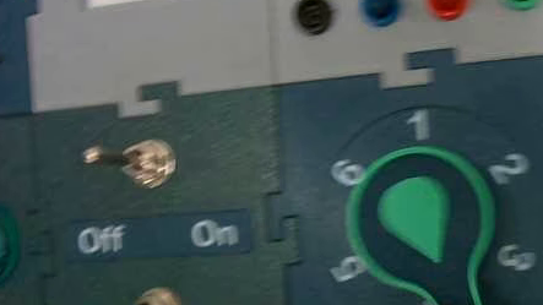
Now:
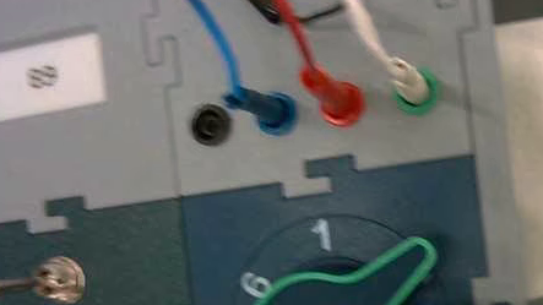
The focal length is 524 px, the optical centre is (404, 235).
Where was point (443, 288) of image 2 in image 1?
[538, 179]
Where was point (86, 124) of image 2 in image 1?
[186, 11]
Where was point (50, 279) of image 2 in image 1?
[139, 161]
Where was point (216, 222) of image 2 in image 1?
[311, 110]
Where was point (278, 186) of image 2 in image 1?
[377, 77]
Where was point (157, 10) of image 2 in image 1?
out of view
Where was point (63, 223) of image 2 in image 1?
[155, 108]
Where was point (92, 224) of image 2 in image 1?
[185, 109]
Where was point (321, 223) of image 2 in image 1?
[418, 114]
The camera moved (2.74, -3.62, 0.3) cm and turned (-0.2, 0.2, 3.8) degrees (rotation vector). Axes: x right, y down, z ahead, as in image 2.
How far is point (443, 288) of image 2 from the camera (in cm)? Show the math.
Match in image 1: (538, 179)
Lens distortion: small
Without the rotation = (538, 179) rotated by (0.2, -0.2, -3.8) degrees = (532, 169)
Shift in y = 169 - 288 = -119 px
Pixels from centre = 169 - 235 = -66 px
Depth = (focal length * move down - pixels from centre * move ahead) / shift = (524 * (-3.62) - (-66) * 0.3) / (-119) = (-1896.88 - (-19.8)) / (-119) = -1877.08 / (-119) = 15.8 cm
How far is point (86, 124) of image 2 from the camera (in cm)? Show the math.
Match in image 1: (186, 11)
Lens distortion: small
Without the rotation = (186, 11) rotated by (0.2, -0.2, -3.8) degrees = (169, 24)
Shift in y = 24 - 124 = -100 px
Pixels from centre = 24 - 235 = -211 px
Depth = (focal length * move down - pixels from centre * move ahead) / shift = (524 * (-3.62) - (-211) * 0.3) / (-100) = (-1896.88 - (-63.3)) / (-100) = -1833.58 / (-100) = 18.3 cm
